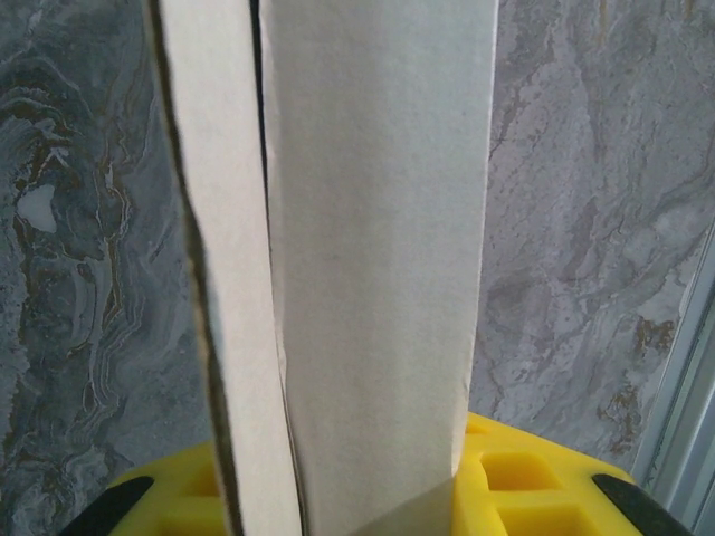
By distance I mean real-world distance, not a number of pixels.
Question: how far between the spot at (436, 433) and the spot at (49, 295)
Roughly is fine.
Answer: 21 cm or so.

Question: How far is the spot at (69, 344) away from the spot at (493, 362)? Roughly is fine.
Answer: Estimated: 20 cm.

Question: How far would I have to move to get from the spot at (551, 163) to the spot at (659, 160) in a straight line? Roughly is fine.
Answer: Somewhere around 4 cm.

Question: So how much further back is the spot at (49, 295) than the spot at (436, 433), then? Roughly is fine.
Answer: Around 14 cm, I think.

Question: I'm trying to figure out how much farther back the spot at (69, 344) is than the spot at (275, 343). Any idea? Roughly is fine.
Answer: The gap is 15 cm.

